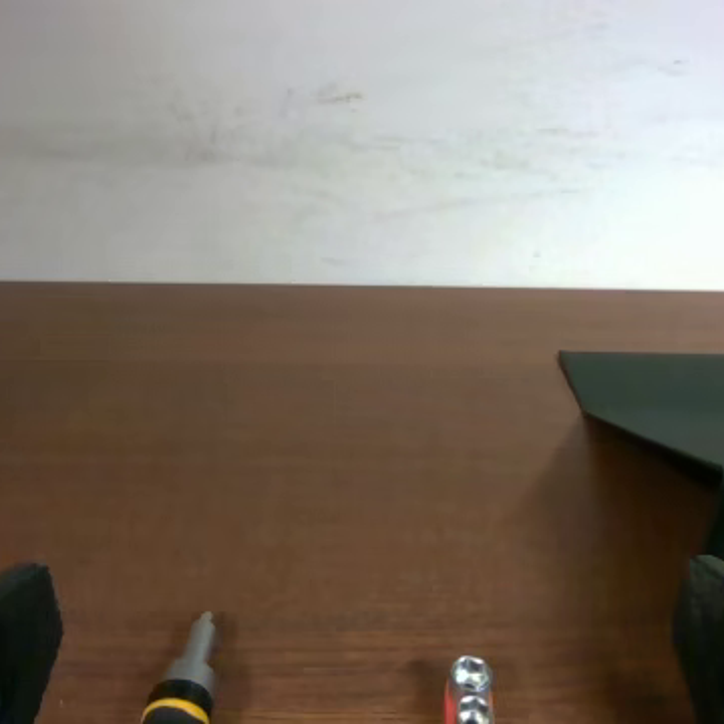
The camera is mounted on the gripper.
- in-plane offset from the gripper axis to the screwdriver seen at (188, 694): left 67 mm, down 144 mm
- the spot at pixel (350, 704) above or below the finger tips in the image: below
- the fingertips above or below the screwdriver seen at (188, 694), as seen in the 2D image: above
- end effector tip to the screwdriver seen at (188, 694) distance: 183 mm
